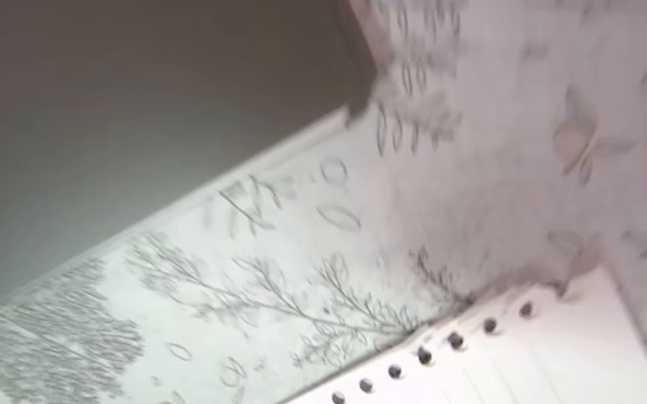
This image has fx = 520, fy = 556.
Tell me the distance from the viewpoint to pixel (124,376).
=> 15.5 cm
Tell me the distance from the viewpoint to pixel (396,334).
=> 14.5 cm
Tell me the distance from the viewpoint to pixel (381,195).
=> 13.4 cm
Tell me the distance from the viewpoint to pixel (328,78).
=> 12.7 cm
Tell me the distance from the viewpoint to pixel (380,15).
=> 12.3 cm
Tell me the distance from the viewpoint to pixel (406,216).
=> 13.5 cm
